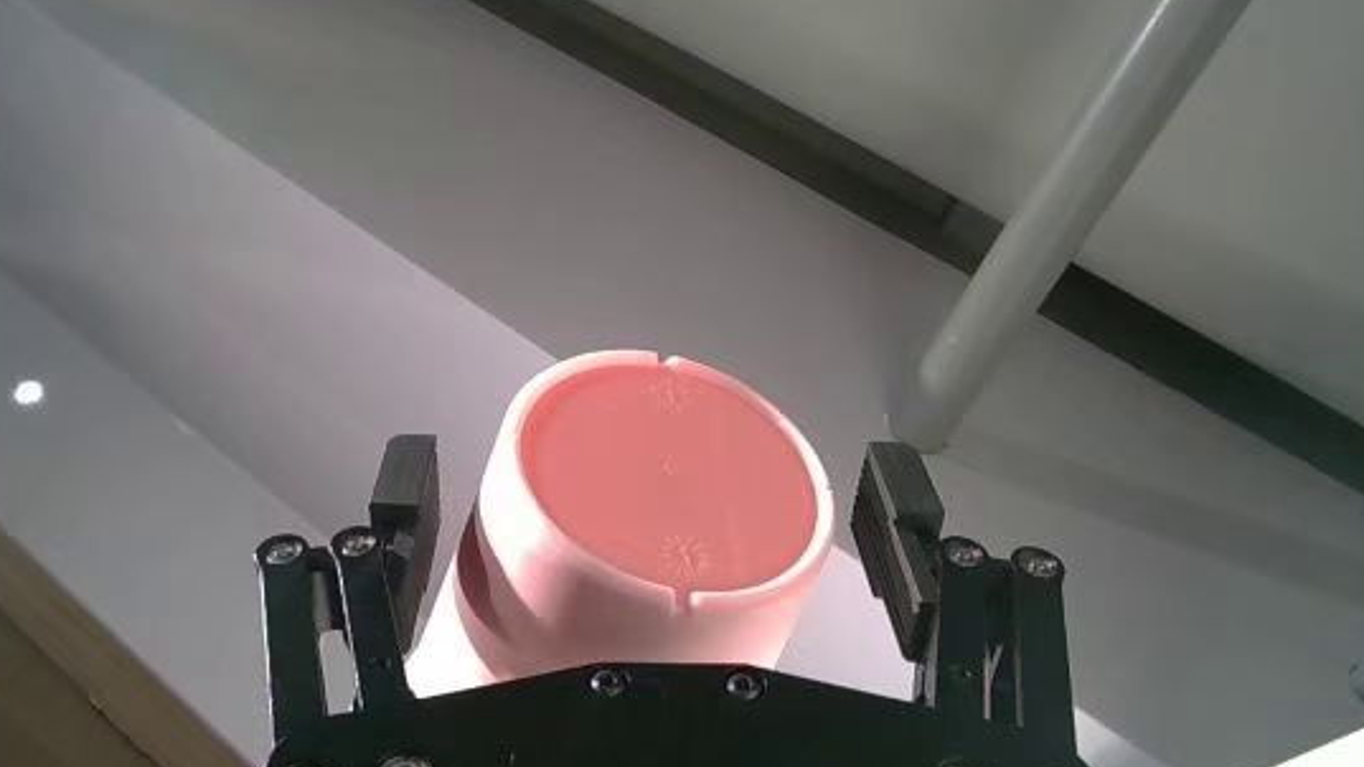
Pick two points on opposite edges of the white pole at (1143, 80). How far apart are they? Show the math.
Physical size ≈ 4.2 cm
Endpoints: (1117, 63), (1178, 104)
Size in the image = √((1178 − 1117)² + (104 − 63)²) = 73 px
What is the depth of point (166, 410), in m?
1.327
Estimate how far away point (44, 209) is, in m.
1.229
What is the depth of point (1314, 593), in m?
0.745
